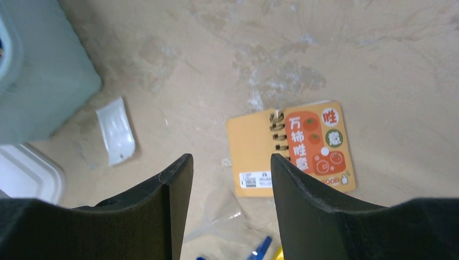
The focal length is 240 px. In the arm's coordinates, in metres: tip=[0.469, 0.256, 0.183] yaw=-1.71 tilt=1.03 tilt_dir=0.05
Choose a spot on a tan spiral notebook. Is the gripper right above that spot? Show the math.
Tan spiral notebook: at (299, 132)
Going straight down, the gripper lands at: (269, 157)
Gap right in the image ≈ 0.038 m
Gap up in the image ≈ 0.029 m
Image right, in the arm's axes = (cos(yaw), sin(yaw)) = (cos(-1.71), sin(-1.71)) = (-0.139, -0.990)
Image up, in the arm's axes = (-sin(yaw), cos(yaw)) = (0.990, -0.139)
Move = gap right × image right + gap up × image up = 0.038 × (-0.139, -0.990) + 0.029 × (0.990, -0.139) = (0.023, -0.042) m
Goal = tip + move = (0.469, 0.256) + (0.023, -0.042) = (0.492, 0.214) m
Length of the move = √(0.023² + (-0.042)²) = 0.048 m
Lined up (within 0.02 m)? 0.048 ≥ 0.02, so no
